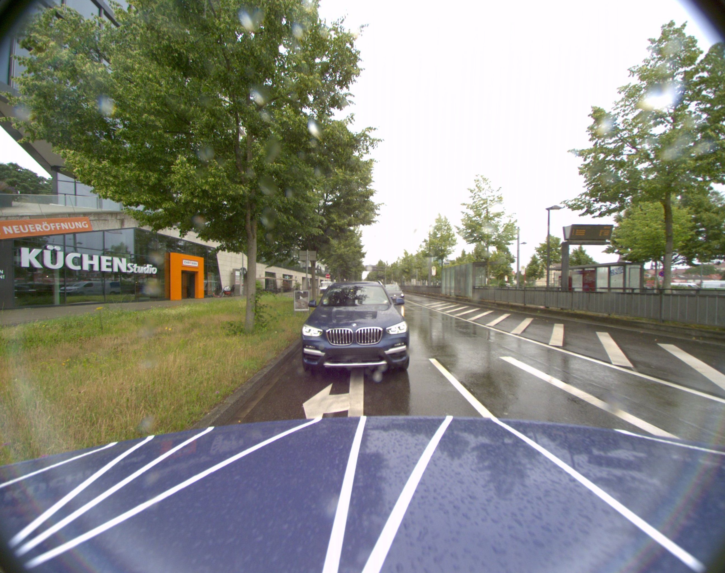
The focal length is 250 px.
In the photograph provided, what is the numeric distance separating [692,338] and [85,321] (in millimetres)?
17783

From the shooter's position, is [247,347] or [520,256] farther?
[520,256]

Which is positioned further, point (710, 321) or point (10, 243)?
point (10, 243)

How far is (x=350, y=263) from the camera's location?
3473 centimetres

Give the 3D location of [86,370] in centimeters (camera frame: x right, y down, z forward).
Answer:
(-458, 134, 419)

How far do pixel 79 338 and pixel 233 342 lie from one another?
3.89m

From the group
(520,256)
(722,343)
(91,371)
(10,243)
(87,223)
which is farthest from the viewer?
(520,256)

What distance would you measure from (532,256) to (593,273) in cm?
2713

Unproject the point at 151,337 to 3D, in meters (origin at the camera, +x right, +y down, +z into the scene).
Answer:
(-5.71, 1.29, 6.83)

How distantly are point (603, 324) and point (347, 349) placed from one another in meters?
9.30

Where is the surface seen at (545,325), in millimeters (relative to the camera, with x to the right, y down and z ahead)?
(6930, 1380, 9749)

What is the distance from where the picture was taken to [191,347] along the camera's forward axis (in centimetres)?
583

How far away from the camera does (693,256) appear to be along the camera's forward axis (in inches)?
927

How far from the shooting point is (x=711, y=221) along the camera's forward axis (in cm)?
2272

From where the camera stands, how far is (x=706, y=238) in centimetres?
2367

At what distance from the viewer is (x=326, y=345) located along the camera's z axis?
3.71 m

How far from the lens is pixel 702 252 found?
22.8m

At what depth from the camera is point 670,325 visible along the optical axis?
668 centimetres

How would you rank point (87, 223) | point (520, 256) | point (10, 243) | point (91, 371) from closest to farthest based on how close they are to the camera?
point (91, 371) → point (10, 243) → point (87, 223) → point (520, 256)

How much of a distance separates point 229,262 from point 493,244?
28707 millimetres

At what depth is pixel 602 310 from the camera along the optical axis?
865 cm

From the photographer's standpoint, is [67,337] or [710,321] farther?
[67,337]

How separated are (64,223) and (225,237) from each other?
1458 centimetres
